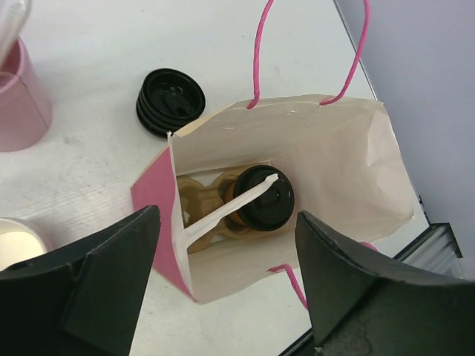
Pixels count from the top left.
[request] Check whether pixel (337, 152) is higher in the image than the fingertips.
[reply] Yes
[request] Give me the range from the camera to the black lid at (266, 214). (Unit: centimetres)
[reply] 36.9 cm
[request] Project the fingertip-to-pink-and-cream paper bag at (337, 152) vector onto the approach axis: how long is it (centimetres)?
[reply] 15.6 cm
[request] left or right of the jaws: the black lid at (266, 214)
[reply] Right
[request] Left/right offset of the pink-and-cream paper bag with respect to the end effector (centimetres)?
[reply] 11.8 cm right
